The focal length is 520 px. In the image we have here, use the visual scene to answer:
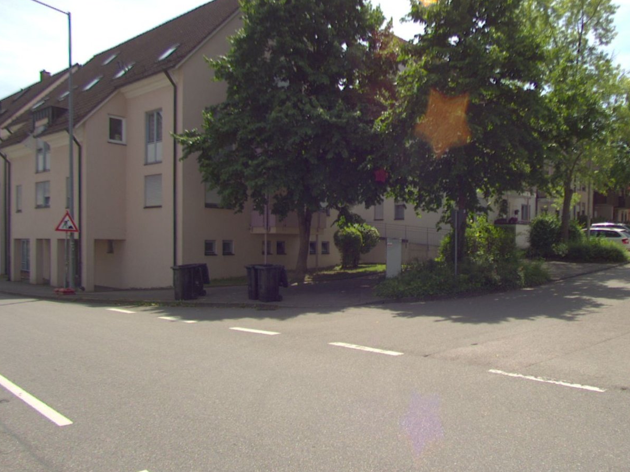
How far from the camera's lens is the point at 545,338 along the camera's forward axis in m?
8.72

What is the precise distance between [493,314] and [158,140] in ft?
56.8

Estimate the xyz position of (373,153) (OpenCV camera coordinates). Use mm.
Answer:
(2086, -2822, 18505)

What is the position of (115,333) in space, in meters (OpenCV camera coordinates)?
(-3.95, 1.90, 10.93)

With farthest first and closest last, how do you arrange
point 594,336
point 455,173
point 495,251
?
1. point 495,251
2. point 455,173
3. point 594,336

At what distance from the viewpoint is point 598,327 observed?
9480 millimetres

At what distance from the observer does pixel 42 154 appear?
27.2 metres

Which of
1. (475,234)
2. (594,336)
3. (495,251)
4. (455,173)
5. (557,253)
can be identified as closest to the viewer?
(594,336)

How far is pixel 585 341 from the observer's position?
329 inches

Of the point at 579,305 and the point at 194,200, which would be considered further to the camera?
the point at 194,200

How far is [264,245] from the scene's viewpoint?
999 inches

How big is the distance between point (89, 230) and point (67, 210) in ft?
6.38

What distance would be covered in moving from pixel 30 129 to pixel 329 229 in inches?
641

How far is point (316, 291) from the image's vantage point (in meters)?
17.7

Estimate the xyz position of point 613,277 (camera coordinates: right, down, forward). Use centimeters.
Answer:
(1133, 151, 1877)

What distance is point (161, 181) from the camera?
2279cm

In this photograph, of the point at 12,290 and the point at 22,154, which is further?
the point at 22,154

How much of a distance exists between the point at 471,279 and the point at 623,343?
837cm

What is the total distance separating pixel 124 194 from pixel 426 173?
541 inches

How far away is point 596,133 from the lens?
684 inches

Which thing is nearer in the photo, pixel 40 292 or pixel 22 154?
pixel 40 292

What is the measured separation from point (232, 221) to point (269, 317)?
10.9m

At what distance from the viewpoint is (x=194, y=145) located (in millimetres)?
19757
